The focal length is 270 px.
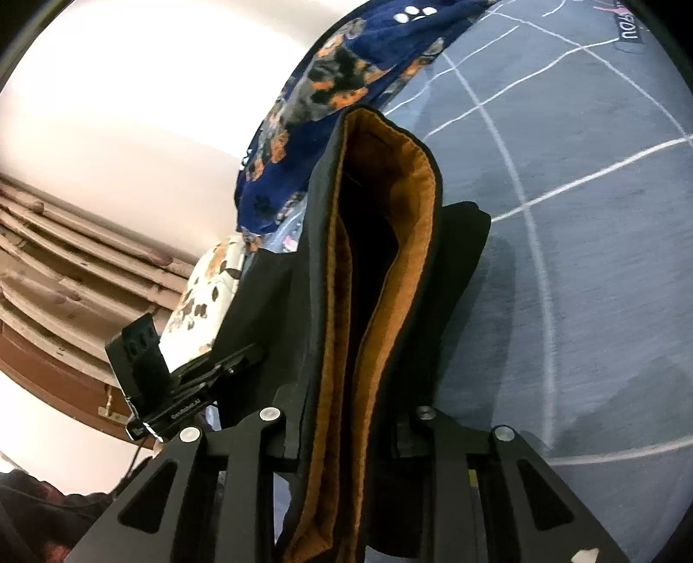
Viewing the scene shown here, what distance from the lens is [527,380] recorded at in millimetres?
86

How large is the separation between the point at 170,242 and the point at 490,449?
139.4 cm

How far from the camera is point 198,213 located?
0.90 meters

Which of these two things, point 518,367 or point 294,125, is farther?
point 294,125

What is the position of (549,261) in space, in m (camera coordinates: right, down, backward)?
(0.092, -0.010, -0.096)

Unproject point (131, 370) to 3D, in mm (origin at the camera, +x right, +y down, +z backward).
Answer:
(-196, 78, -174)

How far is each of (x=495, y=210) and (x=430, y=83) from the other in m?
0.24

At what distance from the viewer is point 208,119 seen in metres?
0.55

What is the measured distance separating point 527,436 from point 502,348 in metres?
0.04

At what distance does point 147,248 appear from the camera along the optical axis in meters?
1.04

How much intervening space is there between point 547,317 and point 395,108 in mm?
336

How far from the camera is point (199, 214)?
2.977ft

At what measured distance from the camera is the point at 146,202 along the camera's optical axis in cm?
83.7

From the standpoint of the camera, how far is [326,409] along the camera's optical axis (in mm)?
75

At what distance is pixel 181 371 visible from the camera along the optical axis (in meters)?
0.26

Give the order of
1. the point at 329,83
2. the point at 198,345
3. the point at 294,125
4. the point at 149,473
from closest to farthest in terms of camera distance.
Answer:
1. the point at 149,473
2. the point at 329,83
3. the point at 294,125
4. the point at 198,345

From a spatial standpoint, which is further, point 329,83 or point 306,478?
point 329,83

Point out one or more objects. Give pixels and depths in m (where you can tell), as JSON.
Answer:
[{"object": "orange-lined waistband", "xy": [391, 242], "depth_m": 0.115}, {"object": "sheet", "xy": [585, 281]}, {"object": "white patterned cloth", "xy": [202, 295], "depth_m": 0.847}, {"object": "pants", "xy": [321, 242], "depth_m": 0.081}]
